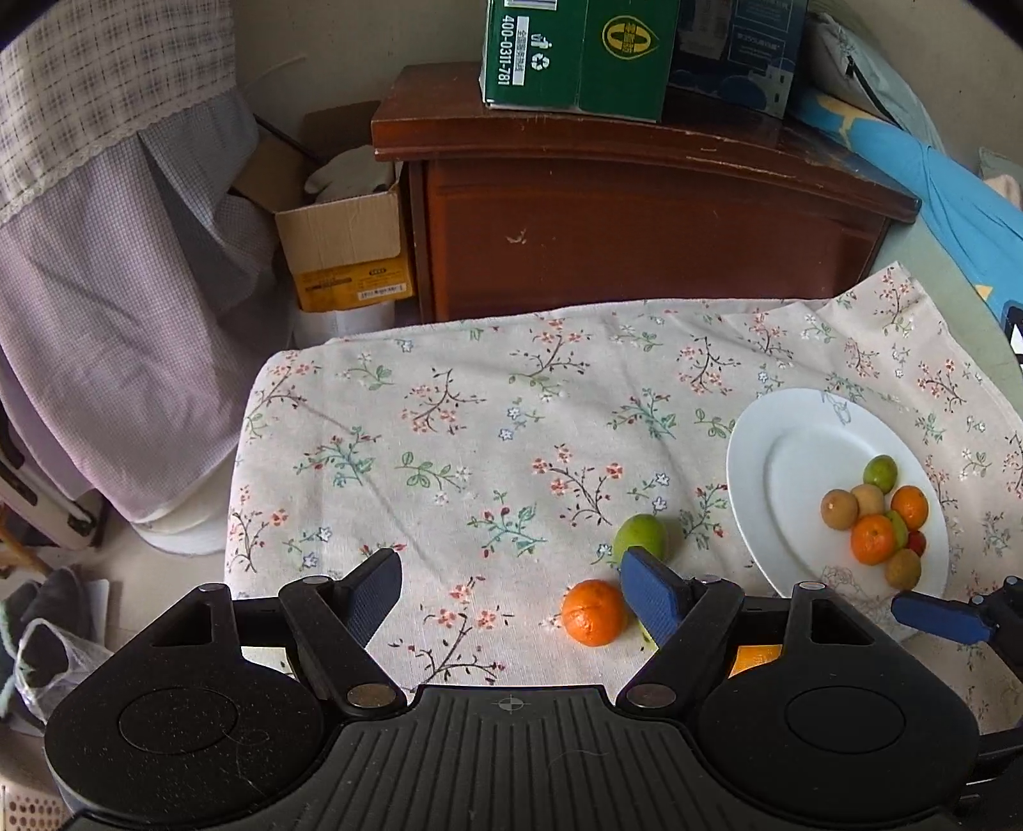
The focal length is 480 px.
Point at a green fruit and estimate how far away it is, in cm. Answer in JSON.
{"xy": [644, 532], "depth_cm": 23.6}
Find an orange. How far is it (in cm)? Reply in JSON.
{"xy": [594, 613], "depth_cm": 21.1}
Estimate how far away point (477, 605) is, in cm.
23.4
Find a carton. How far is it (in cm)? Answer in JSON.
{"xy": [577, 56], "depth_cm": 21.5}
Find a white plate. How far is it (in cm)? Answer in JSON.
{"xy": [797, 445], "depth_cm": 30.2}
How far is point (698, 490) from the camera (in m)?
0.284
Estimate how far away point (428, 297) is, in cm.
36.4
